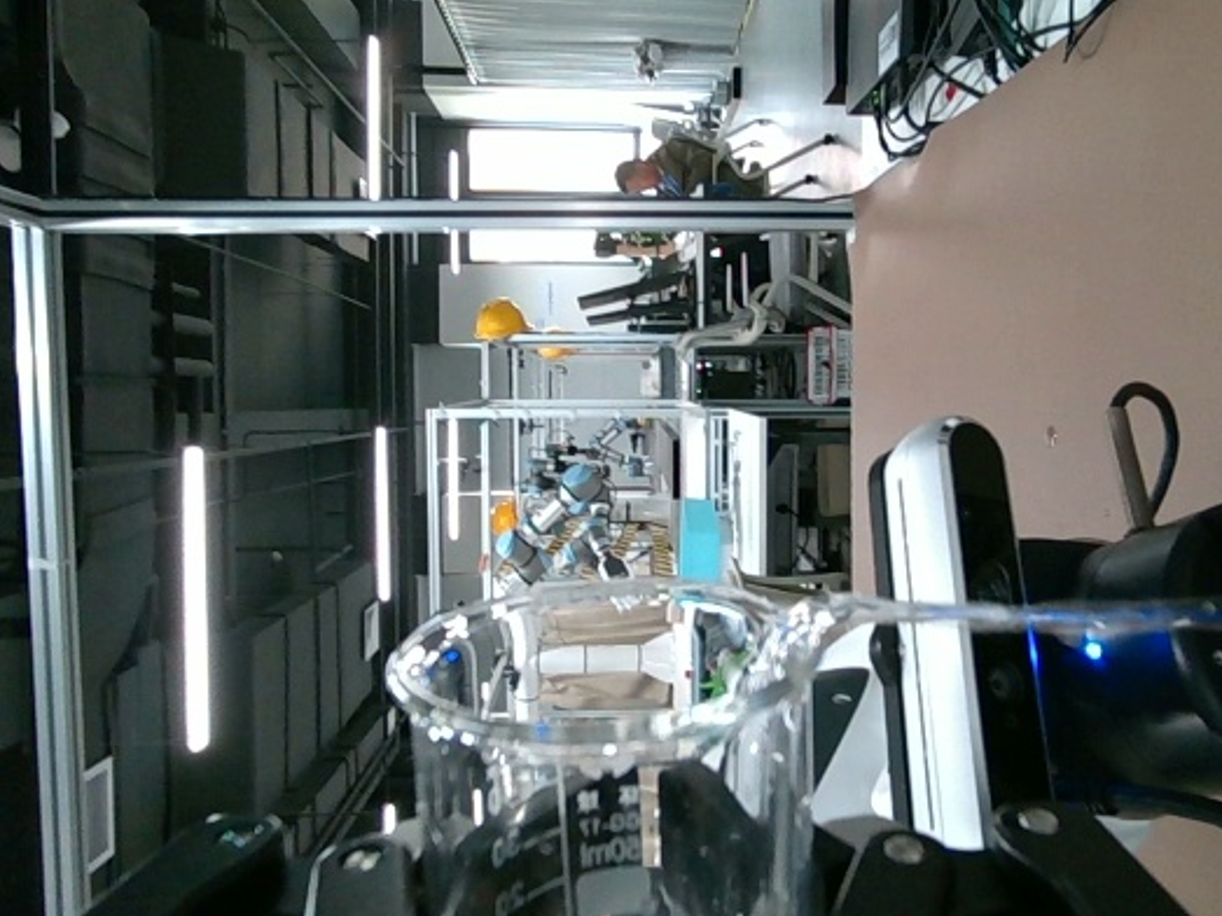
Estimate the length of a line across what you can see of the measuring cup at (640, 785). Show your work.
Physical size ≈ 4.5 cm
Endpoints: (419, 794), (806, 779)
Apparent size = √((806 - 419)² + (794 - 779)²) = 387 px
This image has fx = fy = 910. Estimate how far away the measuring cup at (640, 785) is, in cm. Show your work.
Distance = focal length · physical size / apparent size = 910 · 4.5 / 387 = 10.6 cm
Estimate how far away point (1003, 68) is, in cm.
83.7
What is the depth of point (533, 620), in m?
0.14
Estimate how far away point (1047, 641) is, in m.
0.19
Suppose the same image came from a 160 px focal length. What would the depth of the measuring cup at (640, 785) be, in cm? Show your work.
Distance = focal length · physical size / apparent size = 160 · 4.5 / 387 = 1.9 cm
